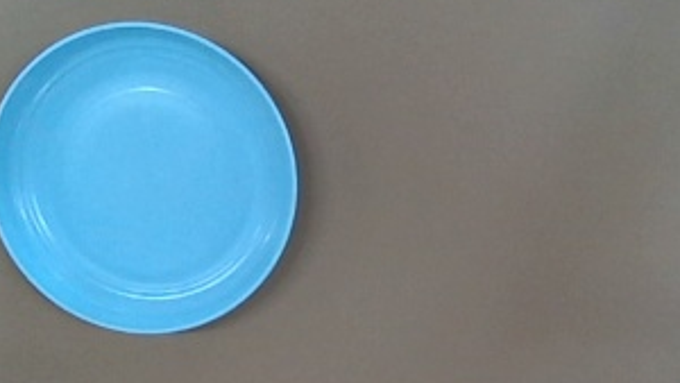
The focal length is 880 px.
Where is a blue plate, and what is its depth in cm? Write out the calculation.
Pixel: (141, 155)
Endpoints: (141, 23), (141, 332)
Size in the image = 332 - 23 = 309 px
Actual size ~ 20.1 cm
Depth = focal length * actual size / size in the image = 880 * 20.1 / 309 = 57.2 cm
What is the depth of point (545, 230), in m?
0.585
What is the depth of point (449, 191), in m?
0.581
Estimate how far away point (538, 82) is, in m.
0.564
